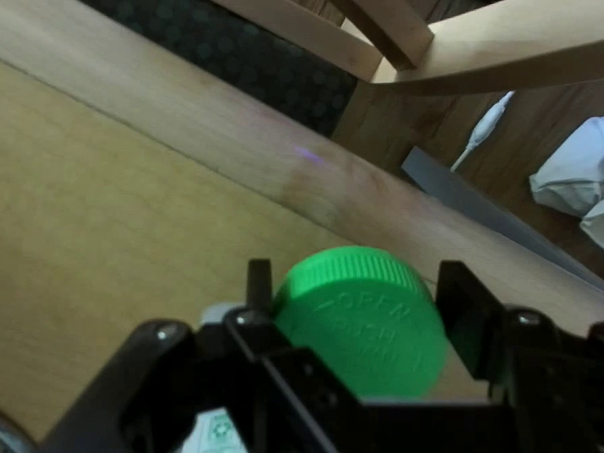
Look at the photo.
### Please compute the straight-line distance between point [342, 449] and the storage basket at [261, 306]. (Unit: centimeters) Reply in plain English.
I'd need a view that shows the storage basket, and this one doesn't.

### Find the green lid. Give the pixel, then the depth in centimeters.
[361, 334], 15.7cm

